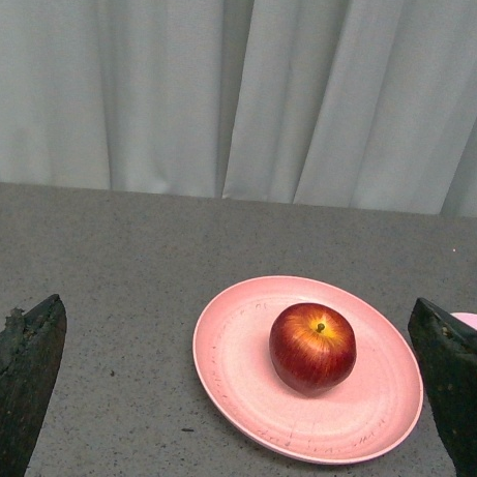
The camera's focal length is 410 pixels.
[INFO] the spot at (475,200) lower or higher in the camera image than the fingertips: higher
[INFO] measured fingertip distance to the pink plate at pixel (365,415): 351 mm
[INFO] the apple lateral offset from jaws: 95 mm to the right
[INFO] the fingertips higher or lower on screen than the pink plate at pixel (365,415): higher
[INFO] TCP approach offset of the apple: 193 mm
